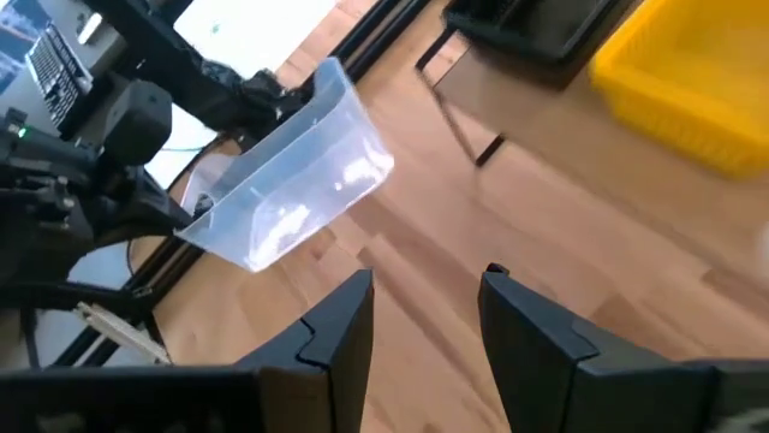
Of two statements, 'the black basket near <543, 35> is left of the centre' and 'the black basket near <543, 35> is right of the centre', which is true, the second or the first?
the second

Would the part of the yellow basket near <679, 67> be in the half of this photo touching the neighbouring image if the neighbour went on the right?
yes

Suppose a toy car drives from the yellow basket near <679, 67> straight to the photo's left side. Does it have to cross the middle of the photo?
yes

